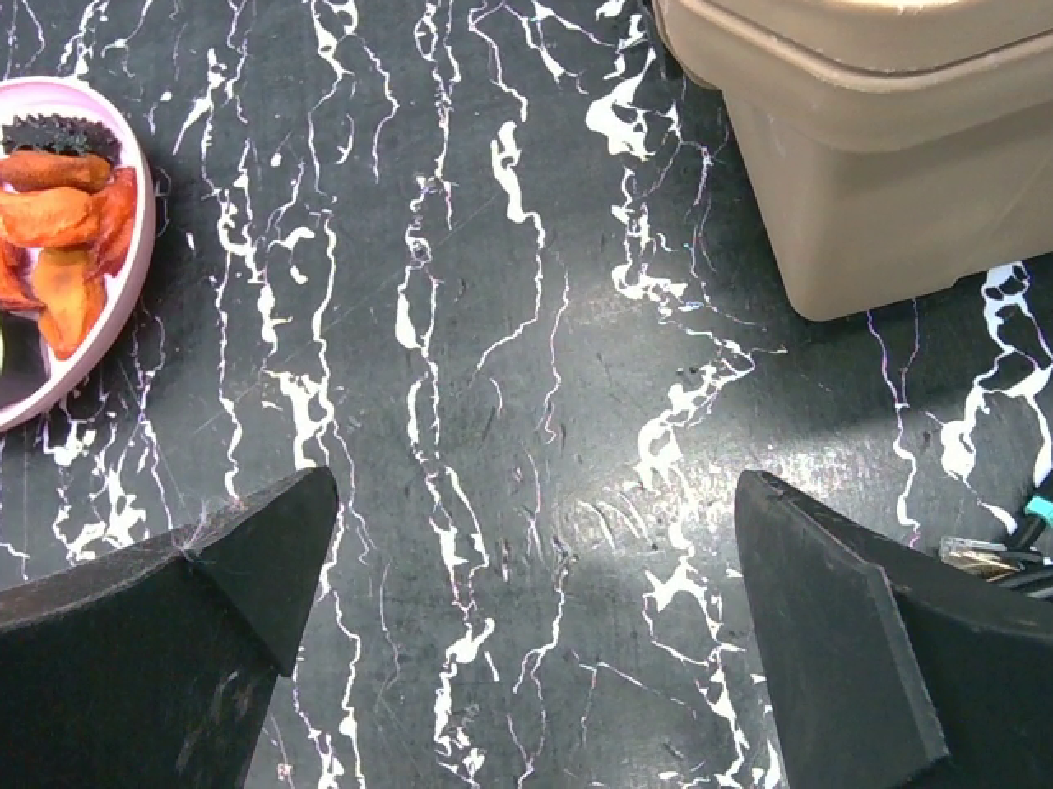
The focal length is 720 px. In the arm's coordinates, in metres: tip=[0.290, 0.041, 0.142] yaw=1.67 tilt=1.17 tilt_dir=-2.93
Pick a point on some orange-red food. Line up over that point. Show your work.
Orange-red food: at (48, 217)
Spot straight below the gripper: (631, 541)
Offset right in the picture ≈ -0.272 m
Offset up in the picture ≈ 0.161 m
Picture right, in the arm's axes = (cos(yaw), sin(yaw)) = (cos(1.67), sin(1.67)) = (-0.099, 0.995)
Picture up, in the arm's axes = (-sin(yaw), cos(yaw)) = (-0.995, -0.099)
Move = offset right * picture right + offset up * picture up = -0.272 * (-0.099, 0.995) + 0.161 * (-0.995, -0.099) = (-0.133, -0.287) m
Goal = tip + move = (0.290, 0.041) + (-0.133, -0.287) = (0.157, -0.246) m
Length of the move = sqrt((-0.133)^2 + (-0.287)^2) = 0.316 m
Lined up already (within 0.02 m)? 0.316 >= 0.02, so no
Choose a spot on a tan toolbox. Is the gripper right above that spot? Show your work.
Tan toolbox: at (905, 135)
Spot straight below the gripper: (631, 541)
Offset right in the picture ≈ 0.075 m
Offset up in the picture ≈ 0.049 m
Picture right, in the arm's axes = (cos(yaw), sin(yaw)) = (cos(1.67), sin(1.67)) = (-0.099, 0.995)
Picture up, in the arm's axes = (-sin(yaw), cos(yaw)) = (-0.995, -0.099)
Move = offset right * picture right + offset up * picture up = 0.075 * (-0.099, 0.995) + 0.049 * (-0.995, -0.099) = (-0.056, 0.070) m
Goal = tip + move = (0.290, 0.041) + (-0.056, 0.070) = (0.234, 0.111) m
Length of the move = sqrt((-0.056)^2 + 0.070^2) = 0.090 m
Lined up (within 0.02 m)? 0.090 >= 0.02, so no
